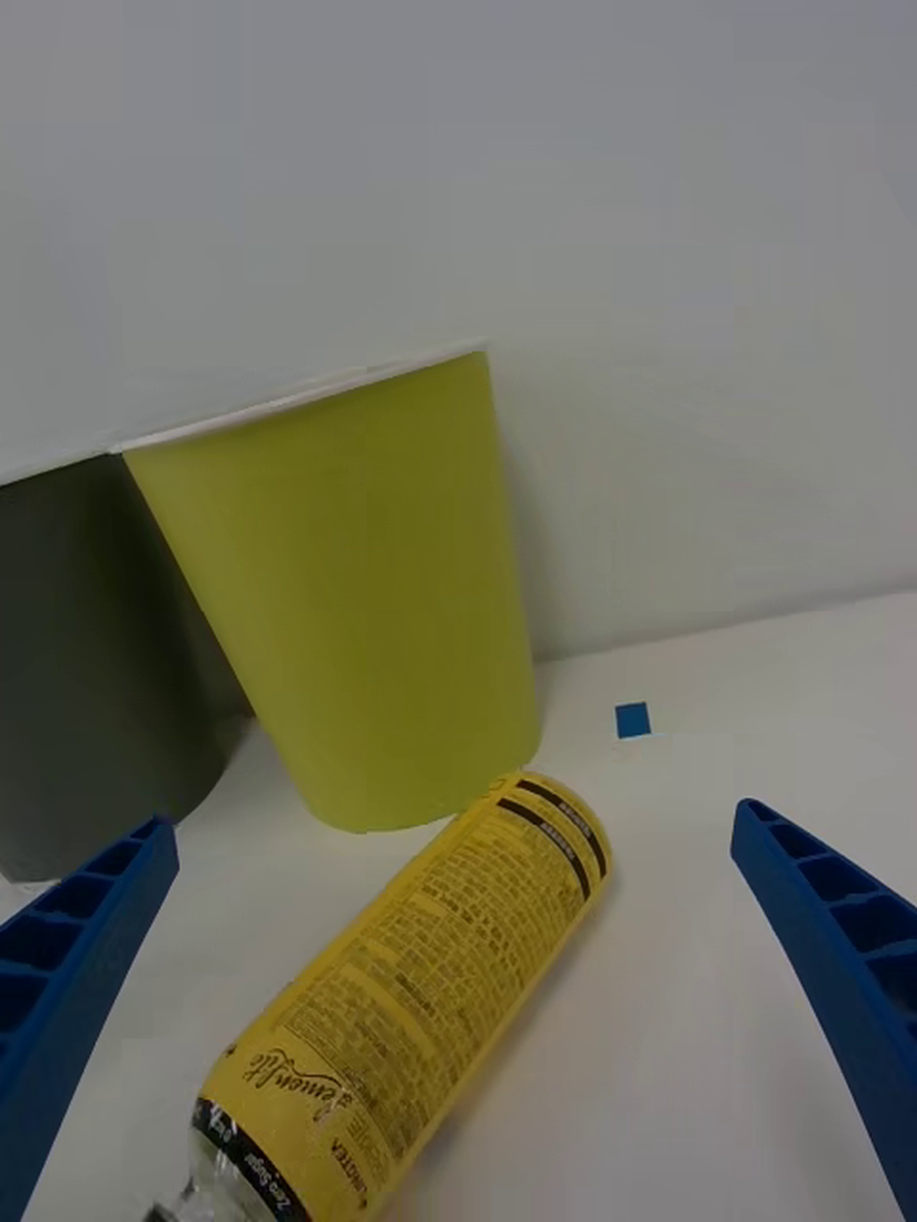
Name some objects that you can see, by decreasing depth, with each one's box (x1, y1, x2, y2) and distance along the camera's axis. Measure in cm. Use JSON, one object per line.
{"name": "blue square sticker", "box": [615, 703, 651, 739], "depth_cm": 44.8}
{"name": "dark gray cup", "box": [0, 458, 235, 880], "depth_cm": 43.1}
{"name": "yellow-green cup", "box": [122, 351, 539, 831], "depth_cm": 33.8}
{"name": "yellow bottle", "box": [147, 773, 611, 1222], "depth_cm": 20.1}

